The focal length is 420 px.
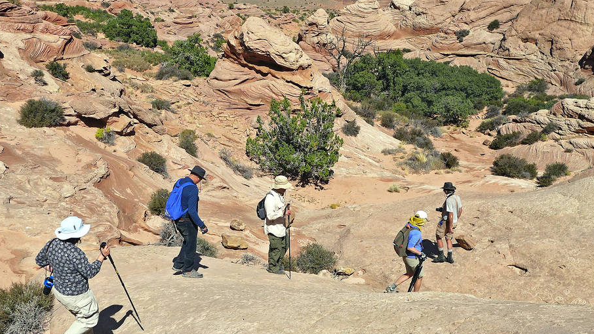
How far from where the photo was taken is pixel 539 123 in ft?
75.2

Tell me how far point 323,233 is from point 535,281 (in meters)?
5.17

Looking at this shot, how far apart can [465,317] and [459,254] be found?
4.68 m

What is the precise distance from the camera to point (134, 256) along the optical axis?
7.43 meters

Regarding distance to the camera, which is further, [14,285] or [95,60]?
[95,60]

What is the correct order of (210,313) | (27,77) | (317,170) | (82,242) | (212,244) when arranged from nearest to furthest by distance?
(210,313) → (82,242) → (212,244) → (27,77) → (317,170)

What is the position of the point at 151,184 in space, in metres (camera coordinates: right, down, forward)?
(-4.03, 0.49, 11.25)

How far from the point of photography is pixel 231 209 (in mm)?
12020

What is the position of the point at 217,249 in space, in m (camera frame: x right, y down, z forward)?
(-1.80, 1.84, 9.27)

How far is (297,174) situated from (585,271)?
10869 mm

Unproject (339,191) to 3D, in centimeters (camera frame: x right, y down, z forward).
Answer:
(162, 94, 1666)

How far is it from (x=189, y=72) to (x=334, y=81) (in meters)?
12.2

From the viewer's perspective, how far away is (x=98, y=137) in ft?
40.4

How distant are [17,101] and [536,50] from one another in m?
39.3

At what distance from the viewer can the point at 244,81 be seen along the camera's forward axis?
69.7ft

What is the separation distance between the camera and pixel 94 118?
1250cm

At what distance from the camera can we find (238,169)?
16384mm

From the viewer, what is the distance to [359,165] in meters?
19.0

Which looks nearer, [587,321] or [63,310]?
[587,321]

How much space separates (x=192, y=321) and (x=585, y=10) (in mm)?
41890

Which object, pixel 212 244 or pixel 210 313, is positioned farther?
pixel 212 244

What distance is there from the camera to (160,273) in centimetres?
677

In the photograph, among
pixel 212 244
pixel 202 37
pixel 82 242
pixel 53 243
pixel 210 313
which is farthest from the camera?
pixel 202 37
